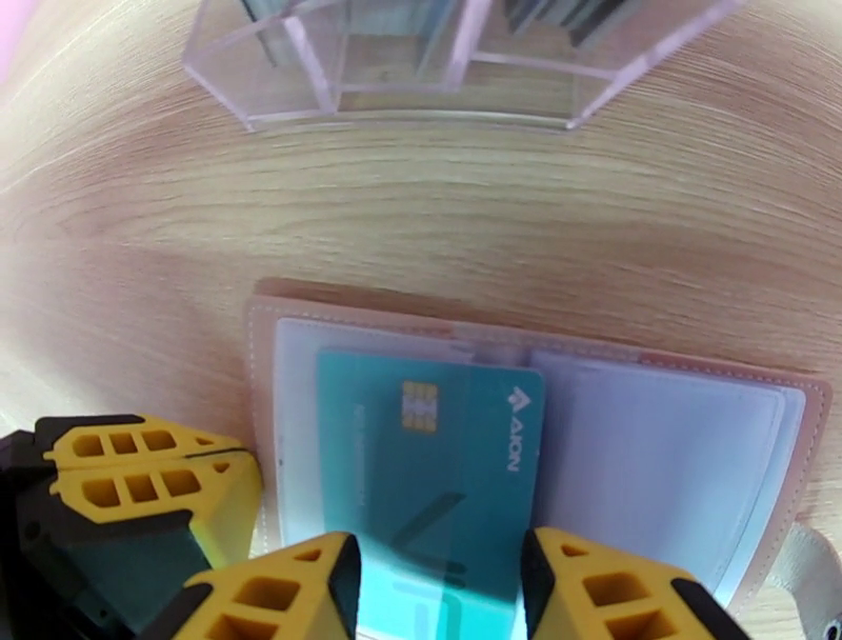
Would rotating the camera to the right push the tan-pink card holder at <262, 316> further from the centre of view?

yes

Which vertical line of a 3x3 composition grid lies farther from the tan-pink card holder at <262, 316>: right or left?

right

